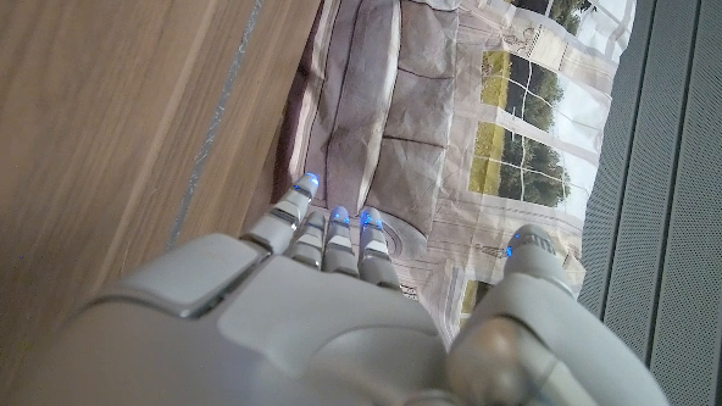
### please estimate depth for the spot at x=467, y=315
62.0 centimeters.

### i need the depth for the spot at x=238, y=221
50.7 centimeters.

### Tell me the distance between the camera and the spot at x=311, y=84.
60.0 centimeters.

### Depth check: is the spot at x=55, y=216 in front of the spot at x=660, y=298 from the camera's point of view?
Yes.

